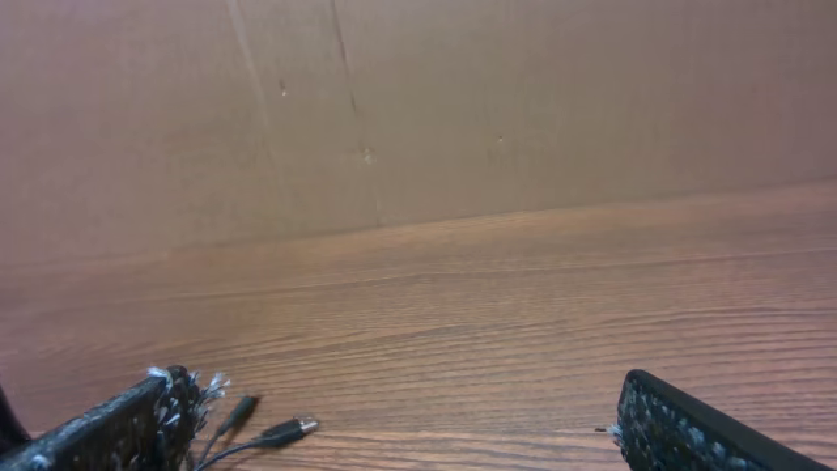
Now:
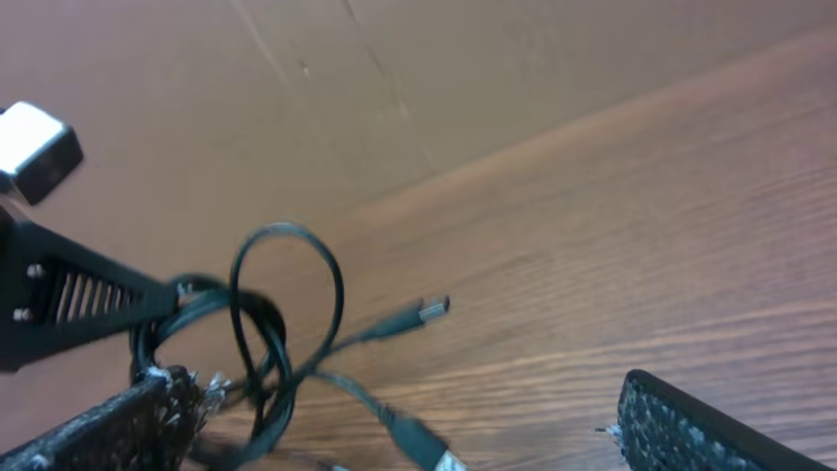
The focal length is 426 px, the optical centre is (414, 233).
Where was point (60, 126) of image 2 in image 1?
moved
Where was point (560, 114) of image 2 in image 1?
[510, 203]
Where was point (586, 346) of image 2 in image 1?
[493, 431]
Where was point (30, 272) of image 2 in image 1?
moved
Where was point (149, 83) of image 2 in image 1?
[113, 54]
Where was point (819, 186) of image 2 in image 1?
[716, 324]
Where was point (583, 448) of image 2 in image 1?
out of view
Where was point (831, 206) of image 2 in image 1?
[723, 344]
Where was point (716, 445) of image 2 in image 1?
on the gripper
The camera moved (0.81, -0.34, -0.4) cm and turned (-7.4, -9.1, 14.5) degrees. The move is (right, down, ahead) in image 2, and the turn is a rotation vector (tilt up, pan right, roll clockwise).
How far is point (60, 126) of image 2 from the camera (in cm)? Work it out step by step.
In image 1: it moved, so can't triangulate
Estimated depth ≈ 23.6 cm
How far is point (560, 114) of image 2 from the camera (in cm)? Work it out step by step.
In image 1: (510, 203)
Lens distortion: small
Corrected for the turn = (510, 203) rotated by (7.4, 9.1, -14.5) degrees = (568, 111)
Parallax in x = 568 - 560 = 8 px, too small to triangulate
Estimated depth ≈ 58.0 cm
